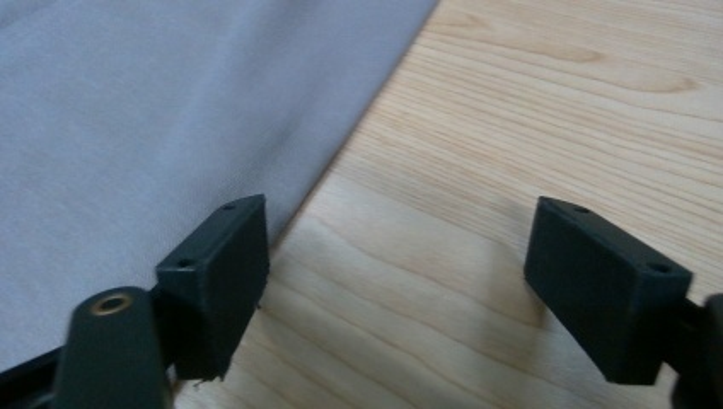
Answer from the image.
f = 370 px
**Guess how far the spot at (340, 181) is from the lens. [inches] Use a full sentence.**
The spot at (340, 181) appears at a camera distance of 4.7 inches.

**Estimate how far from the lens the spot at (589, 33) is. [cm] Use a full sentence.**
From the viewpoint of this photo, the spot at (589, 33) is 15.1 centimetres away.

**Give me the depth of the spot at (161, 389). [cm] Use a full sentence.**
The spot at (161, 389) lies at roughly 4.4 centimetres from the camera.

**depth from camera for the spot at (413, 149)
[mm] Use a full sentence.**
Measured from the camera, the spot at (413, 149) is 125 millimetres away.

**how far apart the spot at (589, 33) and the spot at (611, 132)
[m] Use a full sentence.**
In the real scene, the spot at (589, 33) and the spot at (611, 132) are separated by 0.052 metres, point to point.

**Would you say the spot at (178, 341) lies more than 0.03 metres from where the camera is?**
yes

